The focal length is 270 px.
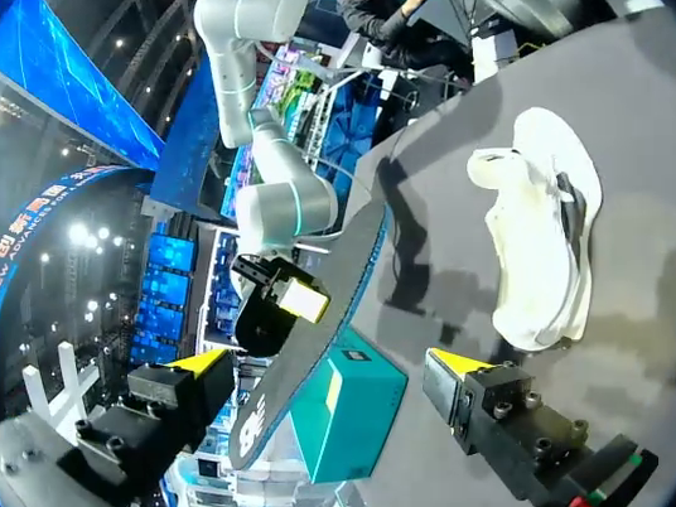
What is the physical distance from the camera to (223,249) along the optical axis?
6.055m

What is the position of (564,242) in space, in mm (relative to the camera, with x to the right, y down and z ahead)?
(195, -10, 169)

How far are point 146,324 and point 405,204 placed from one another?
7.160m

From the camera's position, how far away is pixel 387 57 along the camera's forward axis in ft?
4.646

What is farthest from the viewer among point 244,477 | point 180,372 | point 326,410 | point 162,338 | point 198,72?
point 162,338

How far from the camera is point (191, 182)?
6.937 ft

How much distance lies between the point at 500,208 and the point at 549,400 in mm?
230

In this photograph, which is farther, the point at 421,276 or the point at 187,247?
the point at 187,247

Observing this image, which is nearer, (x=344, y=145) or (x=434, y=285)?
(x=434, y=285)

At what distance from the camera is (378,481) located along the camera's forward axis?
42.6cm

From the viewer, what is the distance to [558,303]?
0.171 m

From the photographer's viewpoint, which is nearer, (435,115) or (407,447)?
(407,447)

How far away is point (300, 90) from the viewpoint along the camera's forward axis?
235.6cm

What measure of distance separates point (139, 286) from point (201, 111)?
512.3 centimetres

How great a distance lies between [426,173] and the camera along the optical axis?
560mm

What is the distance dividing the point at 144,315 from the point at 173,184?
204.49 inches

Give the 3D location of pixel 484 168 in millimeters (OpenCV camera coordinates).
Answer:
(131, -76, 204)

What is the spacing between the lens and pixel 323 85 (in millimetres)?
2464

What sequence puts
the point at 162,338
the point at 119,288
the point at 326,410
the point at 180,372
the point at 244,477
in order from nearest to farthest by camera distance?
1. the point at 180,372
2. the point at 326,410
3. the point at 244,477
4. the point at 119,288
5. the point at 162,338

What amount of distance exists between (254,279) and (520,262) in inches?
10.63

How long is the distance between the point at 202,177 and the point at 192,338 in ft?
17.163

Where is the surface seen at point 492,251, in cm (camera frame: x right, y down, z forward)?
(23.0, -0.4, 35.1)

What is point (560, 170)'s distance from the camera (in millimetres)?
195
